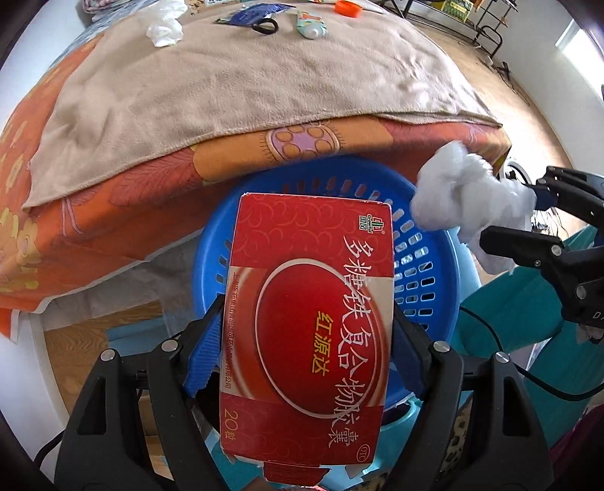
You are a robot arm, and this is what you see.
Where in the image do you see a red medicine box, and how far from the camera (in centimeters)? Write not visible for anything that's not in the picture. column 310, row 325, 9.1 centimetres
Point to any bag, then give the depth in centimeters. Write not visible for anything that's not in the picture. column 468, row 193, 10.8 centimetres
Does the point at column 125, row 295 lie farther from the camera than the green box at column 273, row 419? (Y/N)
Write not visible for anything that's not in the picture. not visible
What distance is the point at column 381, row 308 from the camera at? about 9.3 centimetres
Quick one: the blue slotted basket or the point at column 305, row 360, which is farther out from the camera? Write not visible for anything that's not in the picture. the blue slotted basket
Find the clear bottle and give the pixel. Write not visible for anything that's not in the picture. not visible
